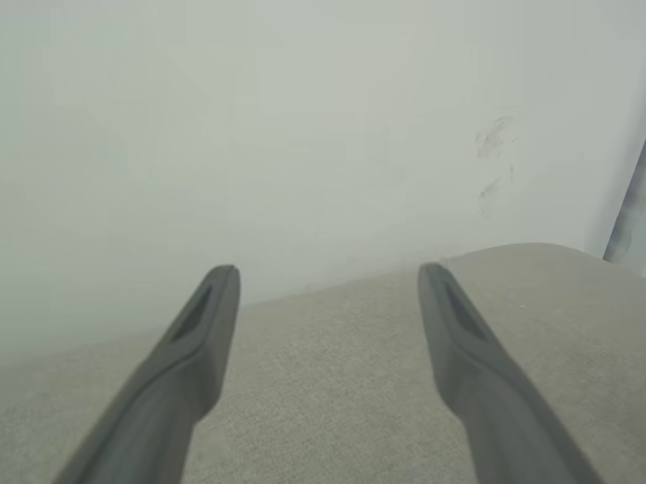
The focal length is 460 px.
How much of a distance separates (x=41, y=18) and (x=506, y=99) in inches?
24.75

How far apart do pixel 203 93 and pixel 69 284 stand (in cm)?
24.6

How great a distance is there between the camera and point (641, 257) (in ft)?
3.33

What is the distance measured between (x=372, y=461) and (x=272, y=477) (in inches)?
2.22

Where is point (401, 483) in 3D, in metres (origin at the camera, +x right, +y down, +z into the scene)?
(0.043, 0.132, 0.244)

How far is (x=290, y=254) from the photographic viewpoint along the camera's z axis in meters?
0.62

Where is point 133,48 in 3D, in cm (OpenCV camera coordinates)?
(-18.0, -18.4, 43.6)

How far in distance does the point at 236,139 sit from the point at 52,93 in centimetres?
18.0

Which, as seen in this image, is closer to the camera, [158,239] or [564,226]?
[158,239]

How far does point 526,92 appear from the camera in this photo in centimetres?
73.8

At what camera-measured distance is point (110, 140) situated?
0.46 meters

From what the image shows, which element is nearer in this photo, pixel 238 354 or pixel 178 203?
pixel 238 354

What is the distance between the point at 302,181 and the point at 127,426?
53.0 cm

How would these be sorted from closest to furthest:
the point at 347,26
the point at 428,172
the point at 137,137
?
1. the point at 137,137
2. the point at 347,26
3. the point at 428,172

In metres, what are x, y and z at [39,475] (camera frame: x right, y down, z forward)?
(-0.151, 0.124, 0.242)

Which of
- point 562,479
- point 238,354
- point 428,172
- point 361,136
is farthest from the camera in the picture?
point 428,172

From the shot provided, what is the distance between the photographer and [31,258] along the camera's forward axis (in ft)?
1.50

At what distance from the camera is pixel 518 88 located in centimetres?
72.3

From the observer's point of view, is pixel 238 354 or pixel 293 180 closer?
pixel 238 354

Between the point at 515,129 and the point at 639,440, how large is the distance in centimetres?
58.8

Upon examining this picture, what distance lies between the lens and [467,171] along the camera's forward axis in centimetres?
73.4

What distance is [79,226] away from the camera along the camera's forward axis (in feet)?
1.54

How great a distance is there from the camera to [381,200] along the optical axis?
2.174 ft
